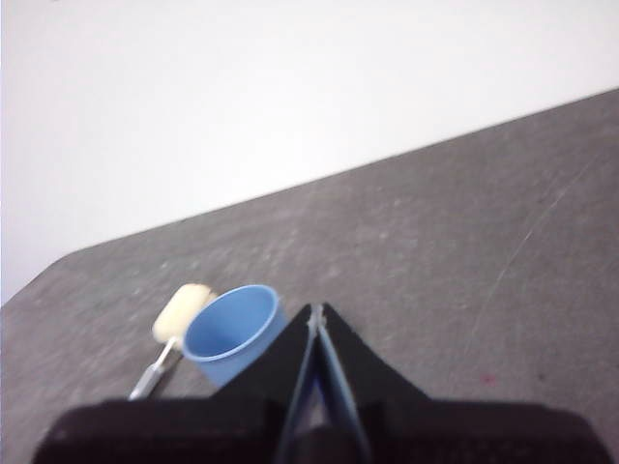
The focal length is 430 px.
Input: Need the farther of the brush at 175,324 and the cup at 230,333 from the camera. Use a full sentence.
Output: Of the brush at 175,324 and the cup at 230,333, the one farther from the camera is the brush.
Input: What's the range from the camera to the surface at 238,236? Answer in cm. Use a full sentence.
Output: Measured from the camera, the surface at 238,236 is 75.1 cm away.
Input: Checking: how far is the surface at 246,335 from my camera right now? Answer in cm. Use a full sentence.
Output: Measured from the camera, the surface at 246,335 is 38.6 cm away.
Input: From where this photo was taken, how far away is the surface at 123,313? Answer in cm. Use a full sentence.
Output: The depth of the surface at 123,313 is 66.3 cm.
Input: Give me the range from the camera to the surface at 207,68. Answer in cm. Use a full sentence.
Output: The camera sees the surface at 207,68 at a depth of 75.6 cm.
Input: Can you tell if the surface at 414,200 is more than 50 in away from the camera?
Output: No
